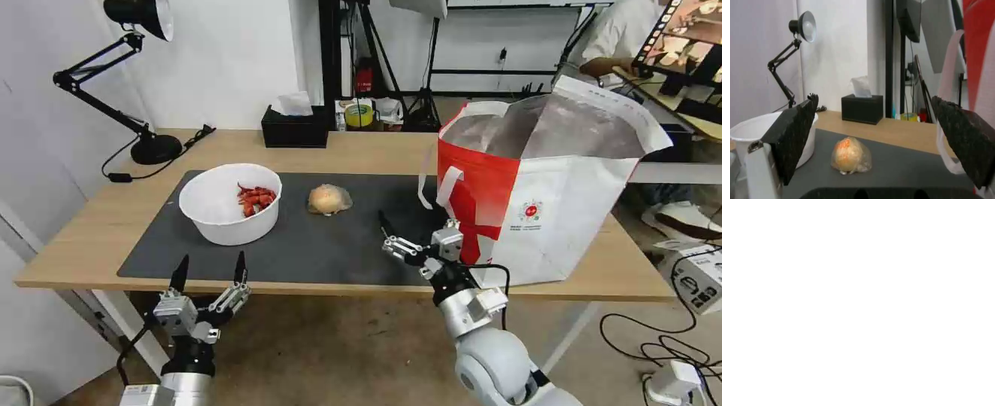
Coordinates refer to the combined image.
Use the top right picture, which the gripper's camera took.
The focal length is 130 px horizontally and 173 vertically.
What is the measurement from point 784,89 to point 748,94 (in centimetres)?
39.9

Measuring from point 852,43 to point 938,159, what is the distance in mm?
632

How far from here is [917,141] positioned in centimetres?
50.3

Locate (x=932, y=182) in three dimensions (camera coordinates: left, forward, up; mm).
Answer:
(-167, 324, -153)

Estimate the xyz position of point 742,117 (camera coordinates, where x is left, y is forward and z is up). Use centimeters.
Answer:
(88.1, 96.0, -10.4)

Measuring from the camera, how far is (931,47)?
1696mm

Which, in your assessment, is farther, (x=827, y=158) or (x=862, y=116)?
(x=862, y=116)

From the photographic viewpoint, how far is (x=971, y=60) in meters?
0.15

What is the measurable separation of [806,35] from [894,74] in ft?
2.51

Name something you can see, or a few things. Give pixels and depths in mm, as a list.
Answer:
- bun (851, 156): 355 mm

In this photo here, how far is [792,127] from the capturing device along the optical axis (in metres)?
0.08

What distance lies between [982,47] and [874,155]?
358mm

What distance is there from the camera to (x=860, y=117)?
69.7cm

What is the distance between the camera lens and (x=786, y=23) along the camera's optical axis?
3.344 ft

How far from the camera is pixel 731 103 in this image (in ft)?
2.99

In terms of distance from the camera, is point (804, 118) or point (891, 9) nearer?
point (804, 118)

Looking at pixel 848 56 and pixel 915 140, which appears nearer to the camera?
pixel 915 140

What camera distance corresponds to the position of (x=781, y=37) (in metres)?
1.06
